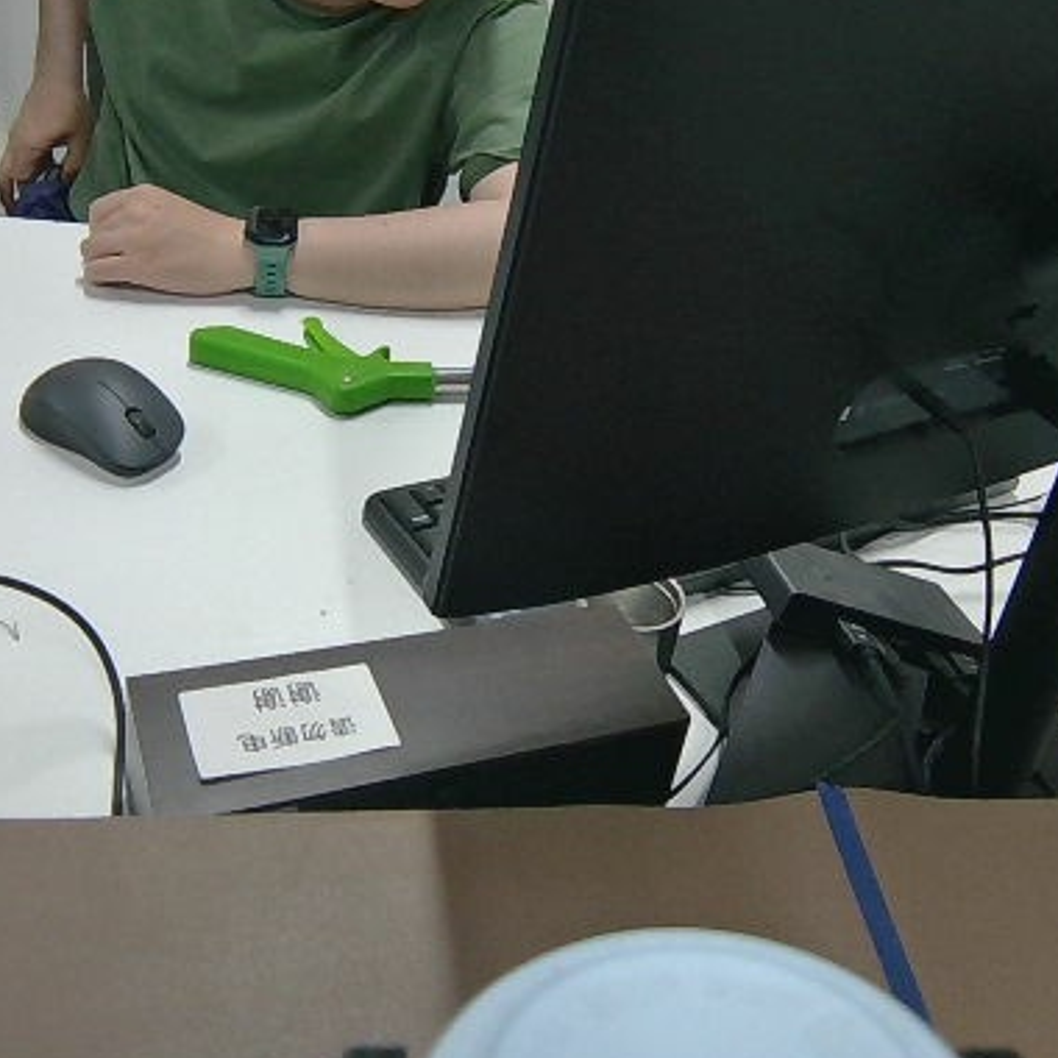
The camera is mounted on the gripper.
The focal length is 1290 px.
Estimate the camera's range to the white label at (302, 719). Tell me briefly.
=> About 0.523 m from the camera.
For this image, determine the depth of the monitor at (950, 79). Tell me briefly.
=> Approximately 0.455 m.
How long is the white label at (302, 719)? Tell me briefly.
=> close to 0.078 m
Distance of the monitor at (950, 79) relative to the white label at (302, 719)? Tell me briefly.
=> Around 0.351 m.
